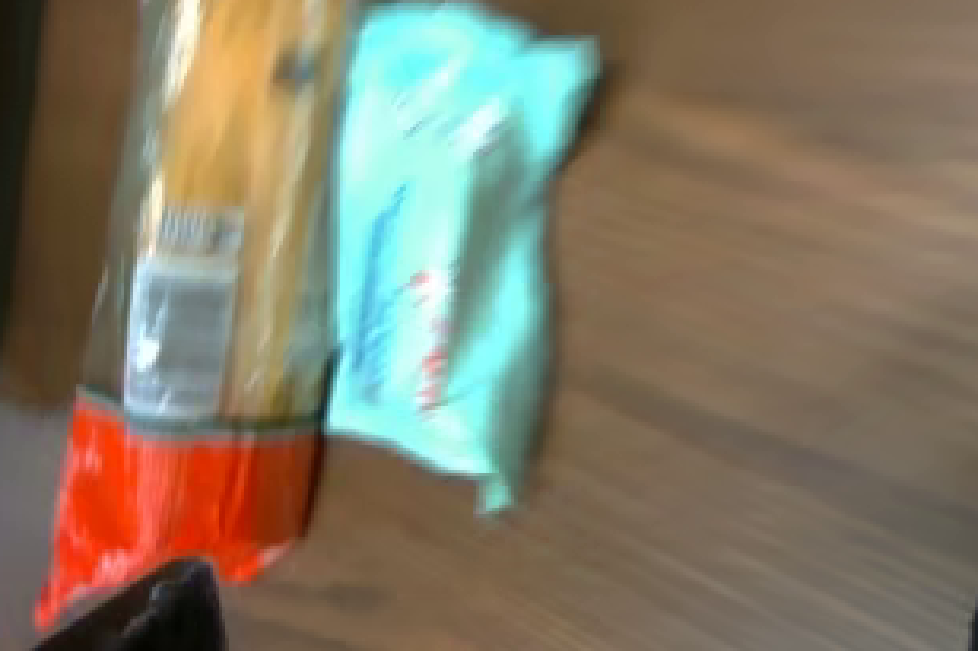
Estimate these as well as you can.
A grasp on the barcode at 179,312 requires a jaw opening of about 2.6 centimeters.
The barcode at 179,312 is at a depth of 27.9 centimeters.
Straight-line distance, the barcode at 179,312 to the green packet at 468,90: 10.1 centimeters.
